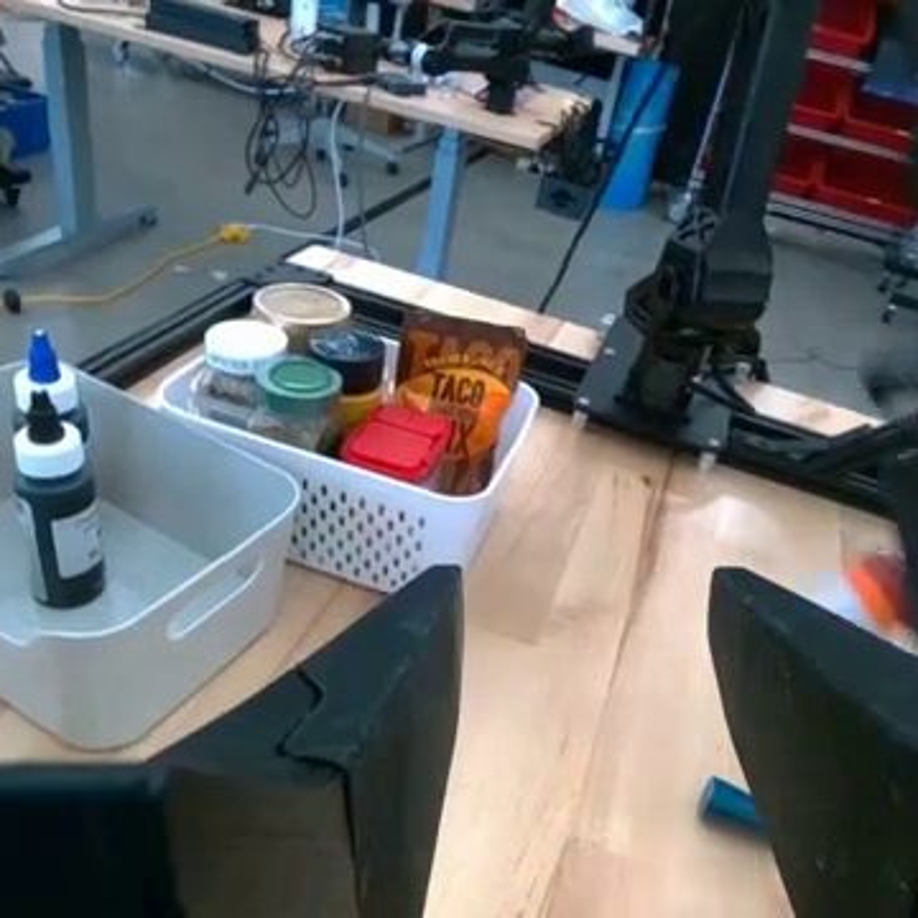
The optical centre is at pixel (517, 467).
Query: vector from the fingertips to the blue-capped bottle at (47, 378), camera axes (x forward, y right, z down), in meters?
Result: 0.289, -0.238, -0.062
